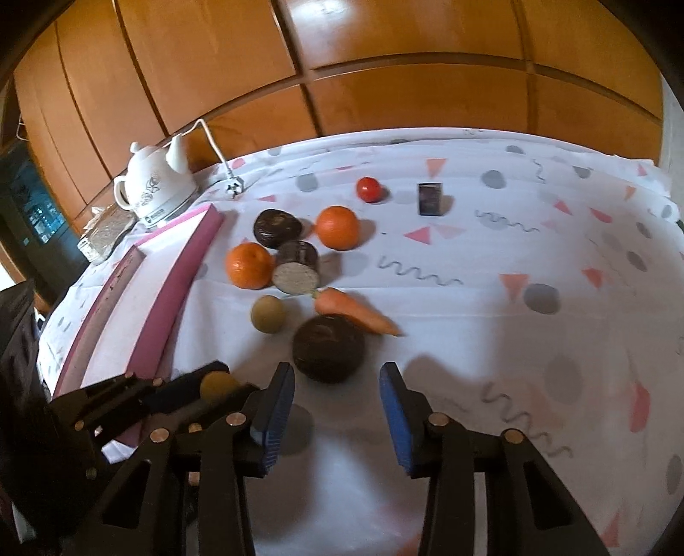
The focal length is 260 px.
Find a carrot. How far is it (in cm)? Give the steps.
Pixel: (328, 302)
Edge pixels: (312, 296), (395, 325)
Size in pixels = sqrt((395 - 312)^2 + (325 - 296)^2) = 88 px
True size ≈ 5.7 cm
Distance from the camera = focal length * true size / size in pixels = 260 * 5.7 / 88 = 16.8 cm
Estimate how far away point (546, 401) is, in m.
0.10
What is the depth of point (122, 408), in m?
0.10
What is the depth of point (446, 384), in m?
0.13
